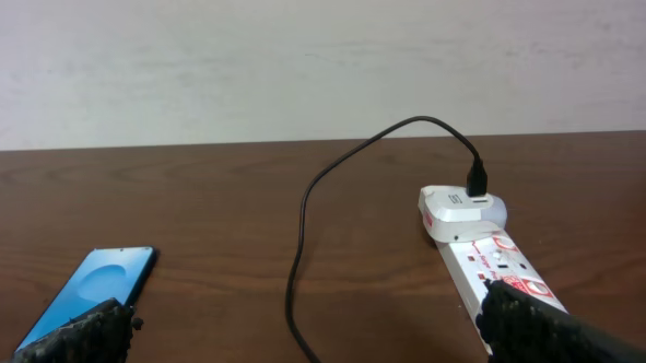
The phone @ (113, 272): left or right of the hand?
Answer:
left
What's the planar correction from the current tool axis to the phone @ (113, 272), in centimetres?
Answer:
left by 17.7 centimetres, down by 14.1 centimetres
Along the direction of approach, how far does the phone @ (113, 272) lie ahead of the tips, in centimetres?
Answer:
around 20.9 centimetres
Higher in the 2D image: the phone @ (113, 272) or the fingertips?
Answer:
the phone @ (113, 272)
